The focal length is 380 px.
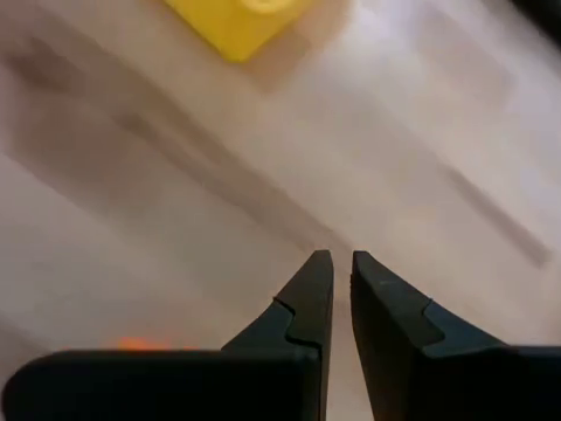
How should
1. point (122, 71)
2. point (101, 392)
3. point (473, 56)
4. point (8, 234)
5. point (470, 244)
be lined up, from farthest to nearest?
point (473, 56), point (470, 244), point (122, 71), point (8, 234), point (101, 392)

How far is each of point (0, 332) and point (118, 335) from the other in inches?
1.43

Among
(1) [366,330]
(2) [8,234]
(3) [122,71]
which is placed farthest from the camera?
(3) [122,71]

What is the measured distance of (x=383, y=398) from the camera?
2.95 inches

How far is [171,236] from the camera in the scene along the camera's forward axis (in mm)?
156

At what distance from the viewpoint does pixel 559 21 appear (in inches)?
9.30

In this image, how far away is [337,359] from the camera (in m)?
0.163

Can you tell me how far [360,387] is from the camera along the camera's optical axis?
164 mm

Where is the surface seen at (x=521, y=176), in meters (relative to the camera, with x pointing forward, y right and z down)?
(0.216, 0.145, -0.021)

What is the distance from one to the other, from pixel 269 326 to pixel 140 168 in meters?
0.115

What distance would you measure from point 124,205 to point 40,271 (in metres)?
0.036

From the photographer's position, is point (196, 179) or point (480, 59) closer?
point (196, 179)

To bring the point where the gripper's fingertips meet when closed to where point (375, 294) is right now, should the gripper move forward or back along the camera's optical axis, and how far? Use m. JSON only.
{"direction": "back", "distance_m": 0.030}

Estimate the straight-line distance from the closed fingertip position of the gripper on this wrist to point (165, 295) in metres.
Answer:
0.079

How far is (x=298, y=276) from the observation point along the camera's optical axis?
8.7 centimetres

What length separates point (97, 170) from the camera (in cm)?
15.5

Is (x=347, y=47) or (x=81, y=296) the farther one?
(x=347, y=47)

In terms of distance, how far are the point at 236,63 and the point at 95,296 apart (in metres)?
0.117

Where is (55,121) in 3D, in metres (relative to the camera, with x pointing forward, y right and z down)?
(0.154, -0.087, -0.035)

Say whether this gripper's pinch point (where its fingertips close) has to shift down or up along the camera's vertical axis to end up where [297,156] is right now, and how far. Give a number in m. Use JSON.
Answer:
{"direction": "up", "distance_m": 0.043}

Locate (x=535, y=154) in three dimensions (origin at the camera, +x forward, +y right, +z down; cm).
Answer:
(22.3, 15.9, -3.5)

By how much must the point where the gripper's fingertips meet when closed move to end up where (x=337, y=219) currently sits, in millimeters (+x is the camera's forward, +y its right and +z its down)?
(70, 7, -14)

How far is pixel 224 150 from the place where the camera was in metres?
0.170

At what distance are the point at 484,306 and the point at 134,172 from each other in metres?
0.180

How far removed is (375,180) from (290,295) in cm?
12.4

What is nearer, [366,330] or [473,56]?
[366,330]

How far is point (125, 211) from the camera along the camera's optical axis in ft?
0.505
